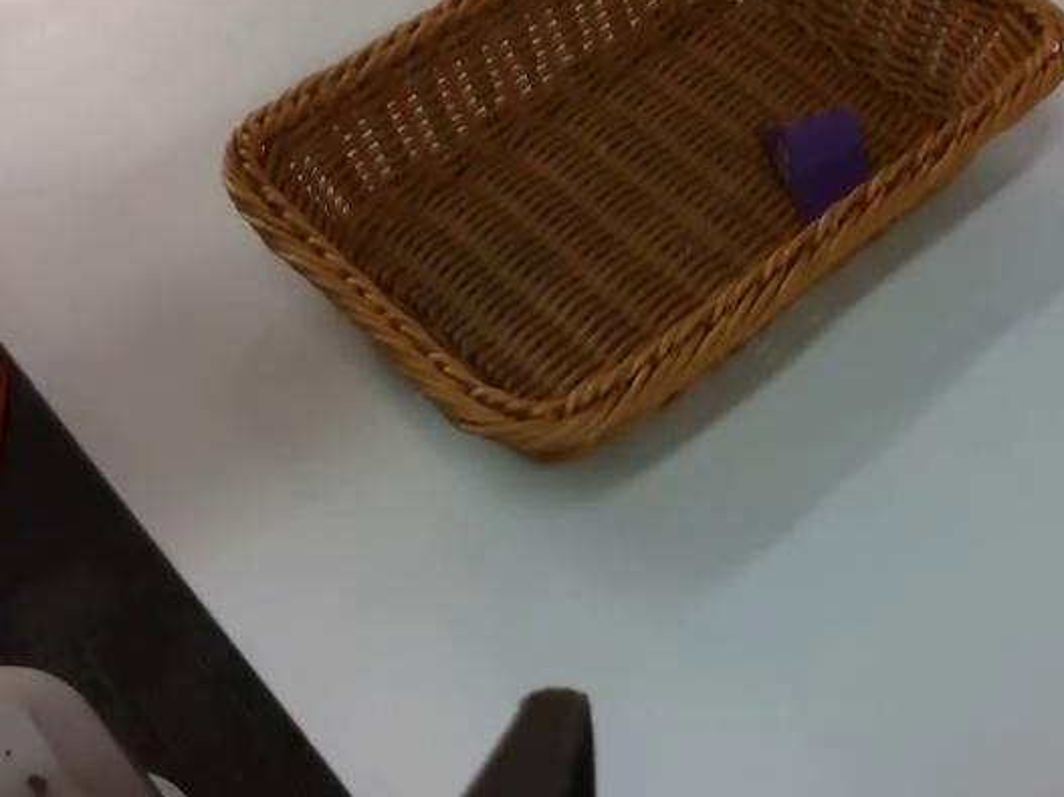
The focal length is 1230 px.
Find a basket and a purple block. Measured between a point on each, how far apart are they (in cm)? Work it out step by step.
Basket: at (532, 192), depth ≈ 50.9 cm
Purple block: at (818, 148), depth ≈ 48.5 cm
Gap in the image plane ≈ 11.6 cm
Depth gap = 50.9 - 48.5 = 2.4 cm
Distance = √(gap in the image plane² + depth gap²) = √(11.6² + 2.4²) = 11.8 cm
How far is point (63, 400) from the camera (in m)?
0.462
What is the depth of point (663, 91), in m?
0.542
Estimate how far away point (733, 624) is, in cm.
40.7
